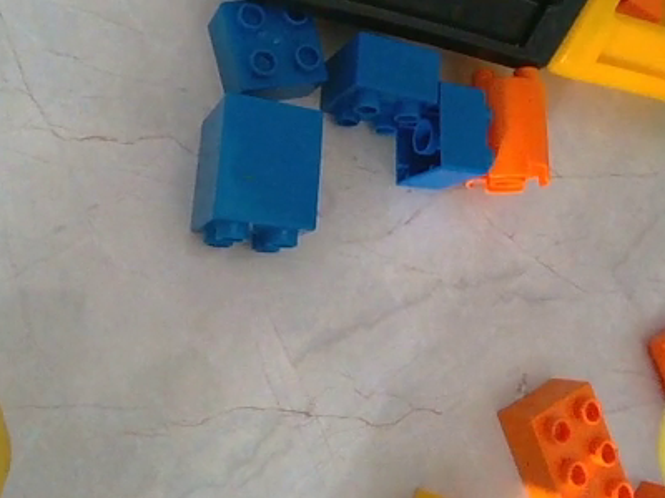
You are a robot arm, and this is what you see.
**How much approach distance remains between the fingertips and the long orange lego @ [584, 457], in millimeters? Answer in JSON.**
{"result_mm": 98}

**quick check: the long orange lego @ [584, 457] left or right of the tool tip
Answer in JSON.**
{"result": "right"}

